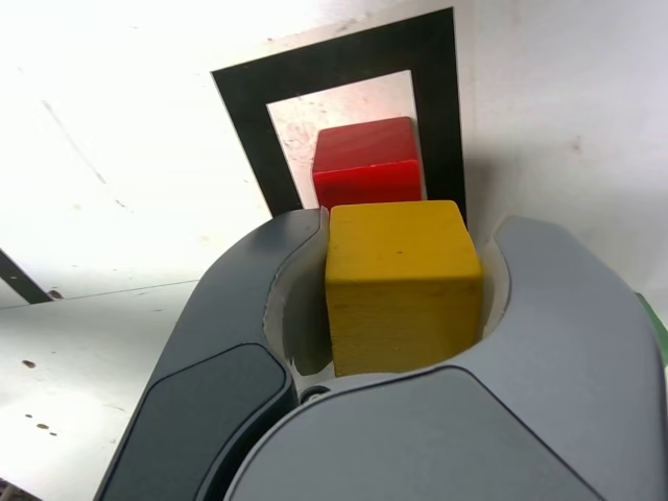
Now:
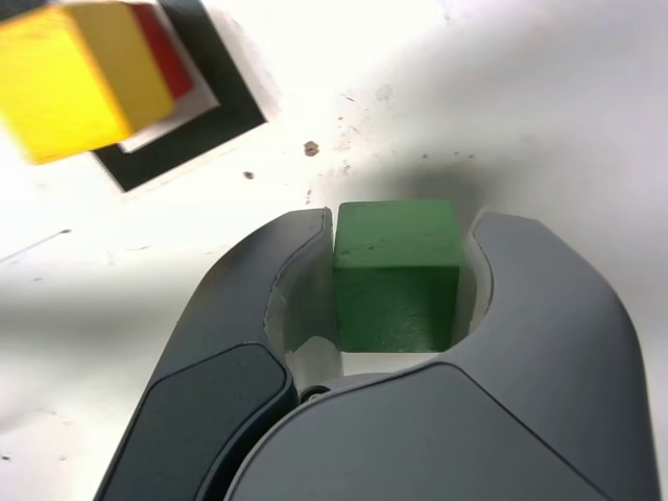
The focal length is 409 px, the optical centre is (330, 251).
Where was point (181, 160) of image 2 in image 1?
hidden
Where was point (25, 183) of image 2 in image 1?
[187, 234]
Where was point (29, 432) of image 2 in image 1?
[88, 419]
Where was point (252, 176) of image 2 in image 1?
hidden
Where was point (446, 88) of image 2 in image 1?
[645, 239]
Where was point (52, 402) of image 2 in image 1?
[124, 401]
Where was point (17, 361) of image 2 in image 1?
[102, 367]
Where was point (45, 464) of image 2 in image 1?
[92, 443]
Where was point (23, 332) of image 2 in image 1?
[121, 347]
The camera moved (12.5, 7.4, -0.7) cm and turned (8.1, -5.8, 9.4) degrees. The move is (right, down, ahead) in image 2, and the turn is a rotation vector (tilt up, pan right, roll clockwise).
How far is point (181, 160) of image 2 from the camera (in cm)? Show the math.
In image 1: hidden, so can't triangulate
Estimated depth ≈ 22.5 cm
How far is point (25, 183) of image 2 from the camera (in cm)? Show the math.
In image 1: (187, 234)
Lens distortion: small
With the camera's turn undone = (187, 234) rotated by (-8.1, 5.8, -9.4) degrees = (235, 311)
Parallax in x = 235 - 25 = 210 px
Pixels from centre = 235 - 330 = -95 px
Depth = (focal length × move right - pixels from centre × move ahead) / parallax = (409 × 12.5 - (-95) × (-0.7)) / 210 = (5112.5 - 66.5) / 210 = 5046 / 210 = 24.0 cm
